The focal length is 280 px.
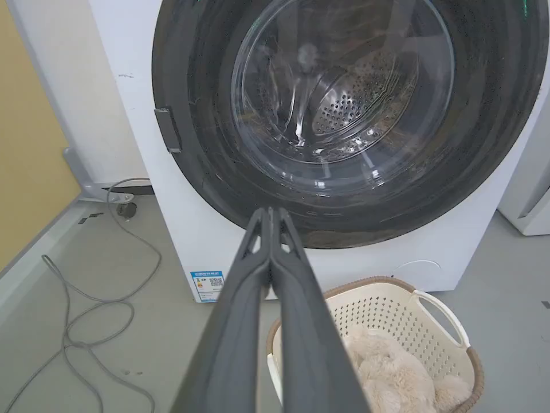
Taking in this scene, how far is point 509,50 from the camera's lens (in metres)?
0.312

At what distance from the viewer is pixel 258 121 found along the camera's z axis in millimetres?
432

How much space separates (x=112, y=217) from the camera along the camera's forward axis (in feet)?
3.376

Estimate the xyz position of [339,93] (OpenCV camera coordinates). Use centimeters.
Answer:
(9.7, -17.2, 42.3)

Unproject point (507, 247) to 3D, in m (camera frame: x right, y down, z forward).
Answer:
(0.652, 0.116, 0.768)

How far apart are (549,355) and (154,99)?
0.853m

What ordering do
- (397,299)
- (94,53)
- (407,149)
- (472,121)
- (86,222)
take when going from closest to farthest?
1. (472,121)
2. (407,149)
3. (397,299)
4. (94,53)
5. (86,222)

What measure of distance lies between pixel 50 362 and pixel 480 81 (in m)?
0.954

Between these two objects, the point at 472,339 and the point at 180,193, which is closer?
the point at 180,193

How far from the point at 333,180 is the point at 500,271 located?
0.571m

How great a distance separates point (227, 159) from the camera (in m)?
0.422

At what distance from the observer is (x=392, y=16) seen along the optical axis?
34.1cm

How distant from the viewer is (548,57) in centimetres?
34.3

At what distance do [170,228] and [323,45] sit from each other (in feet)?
1.307

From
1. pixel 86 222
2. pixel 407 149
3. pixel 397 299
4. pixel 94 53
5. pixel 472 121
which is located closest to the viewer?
pixel 472 121

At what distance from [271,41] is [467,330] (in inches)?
27.07

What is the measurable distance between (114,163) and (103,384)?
74.7 centimetres

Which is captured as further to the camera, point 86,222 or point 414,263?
point 86,222

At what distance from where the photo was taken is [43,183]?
865 millimetres

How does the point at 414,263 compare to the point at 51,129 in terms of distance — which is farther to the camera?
the point at 51,129

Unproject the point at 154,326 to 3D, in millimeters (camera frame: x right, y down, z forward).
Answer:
(-285, 284, 662)

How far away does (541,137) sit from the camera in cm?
68.3

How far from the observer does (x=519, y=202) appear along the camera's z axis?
780mm
